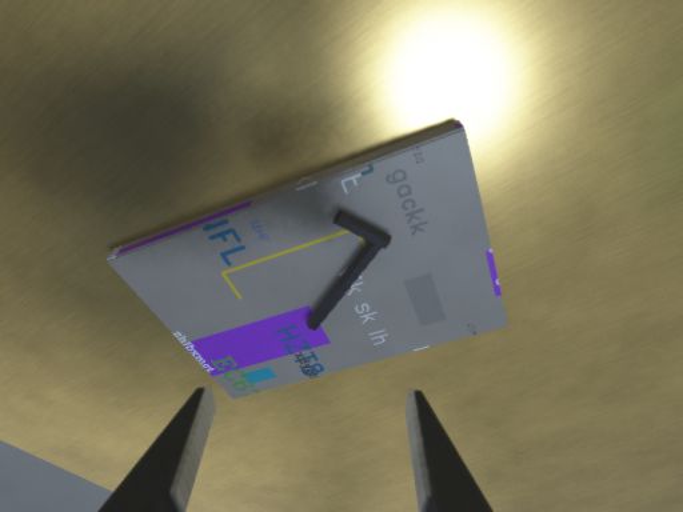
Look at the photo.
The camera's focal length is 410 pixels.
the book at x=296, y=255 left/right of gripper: Left
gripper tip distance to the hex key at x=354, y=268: 7.6 cm
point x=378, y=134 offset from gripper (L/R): 2.4 cm right
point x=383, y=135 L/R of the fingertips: Right
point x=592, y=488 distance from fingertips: 36.1 cm
